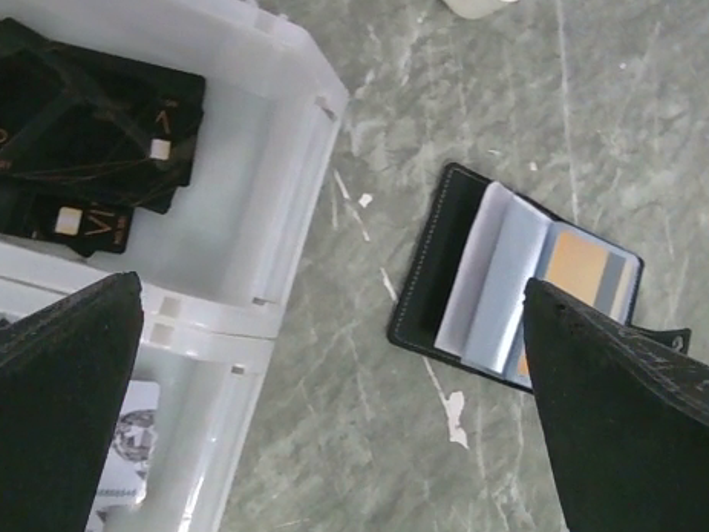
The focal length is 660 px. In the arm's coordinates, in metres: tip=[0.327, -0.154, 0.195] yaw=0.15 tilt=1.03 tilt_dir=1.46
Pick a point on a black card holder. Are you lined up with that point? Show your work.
Black card holder: pixel (460, 189)
Where the gripper would land if lowered vertically: (197, 279)
Gap right in the picture ≈ 0.141 m
Gap up in the picture ≈ 0.050 m
Picture right, in the arm's axes = (cos(yaw), sin(yaw)) = (cos(0.15), sin(0.15)) = (0.989, 0.149)
Picture up, in the arm's axes = (-sin(yaw), cos(yaw)) = (-0.149, 0.989)
Move = gap right × picture right + gap up × picture up = 0.141 × (0.989, 0.149) + 0.050 × (-0.149, 0.989) = (0.132, 0.070) m
Target = tip + move = (0.327, -0.154) + (0.132, 0.070) = (0.459, -0.084) m
Length of the move = √(0.132² + 0.070²) = 0.149 m
Lined up (within 0.02 m)? 0.149 ≥ 0.02, so no
